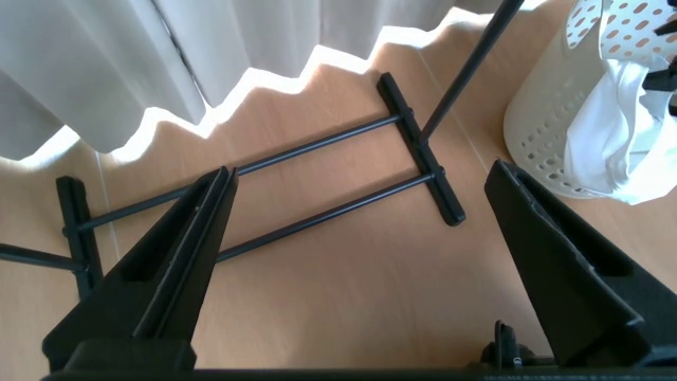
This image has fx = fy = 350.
What's the camera depth reading for the surface at (25,48)? -> about 518 mm
Give the depth of the surface at (472,235) relative to the camera. -> about 777 mm
What depth would a depth sensor at the camera report for the surface at (160,206)? -> about 758 mm
what is distance of the surface at (321,210) to the camera -> about 779 mm
I'd like to know the distance between the surface at (160,206) and the surface at (144,199). -> about 42 mm
